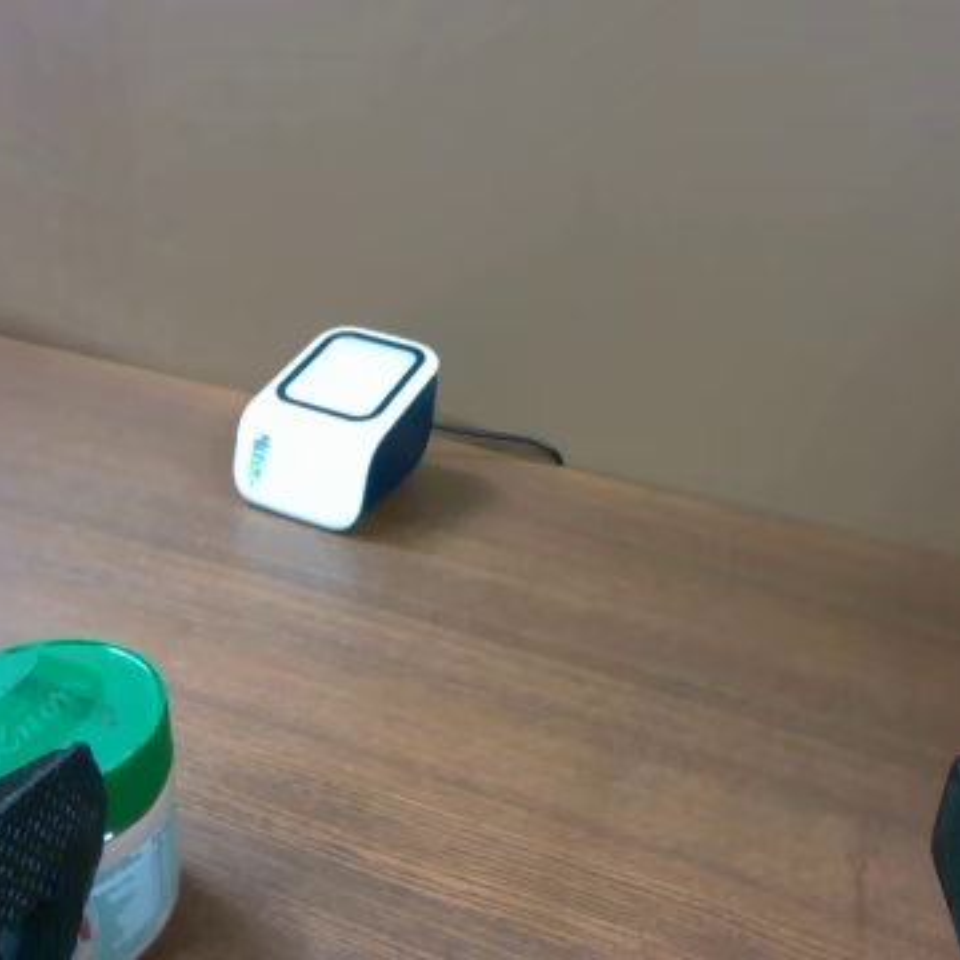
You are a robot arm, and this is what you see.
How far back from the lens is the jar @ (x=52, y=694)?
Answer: 25 centimeters
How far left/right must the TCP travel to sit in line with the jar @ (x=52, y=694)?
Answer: 13 centimeters left
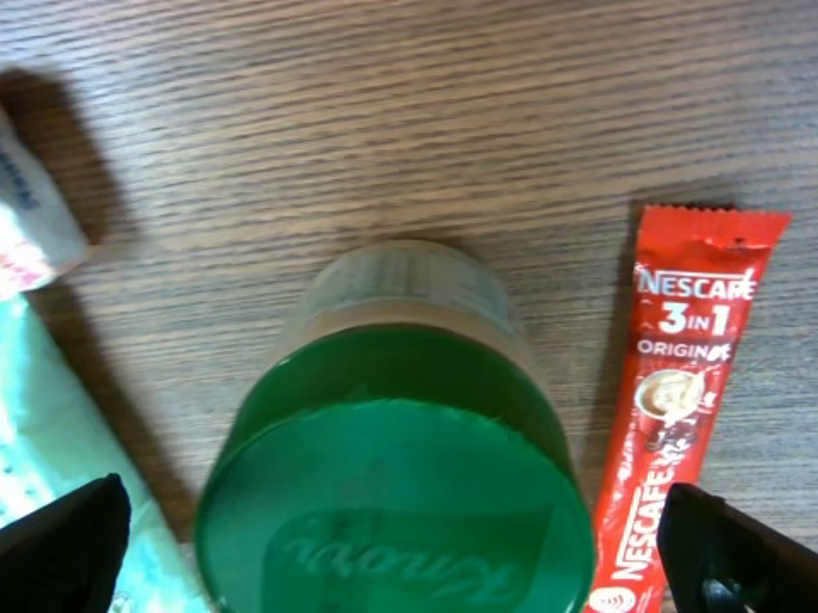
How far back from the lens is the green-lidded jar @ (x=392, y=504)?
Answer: 8 centimeters
